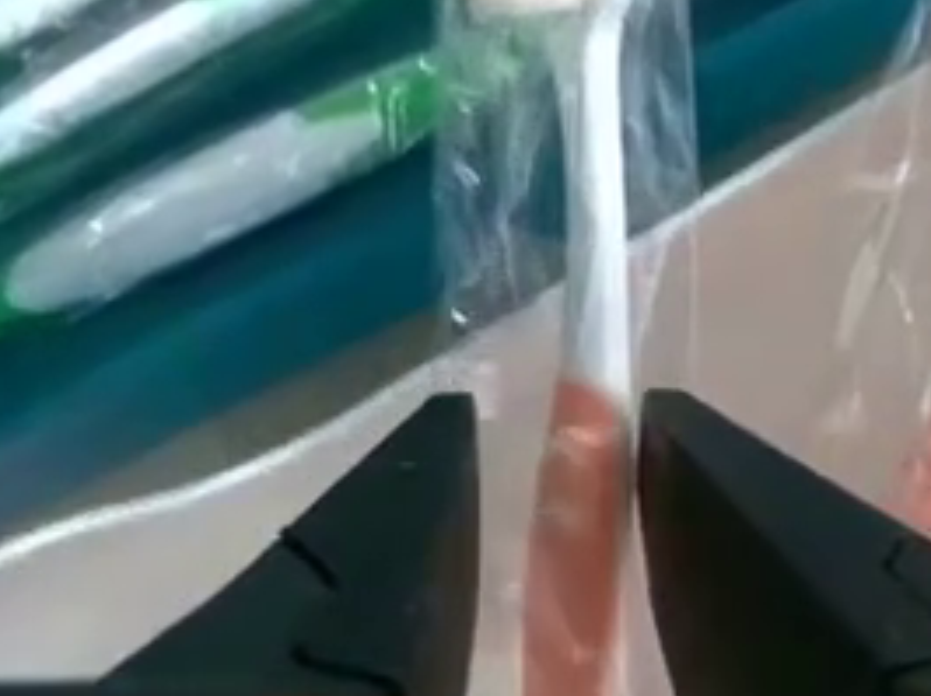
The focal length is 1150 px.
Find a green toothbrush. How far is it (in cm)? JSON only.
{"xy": [225, 190], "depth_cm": 16.9}
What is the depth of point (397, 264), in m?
0.173
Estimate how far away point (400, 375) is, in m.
0.172
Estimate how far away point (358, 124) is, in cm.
17.0
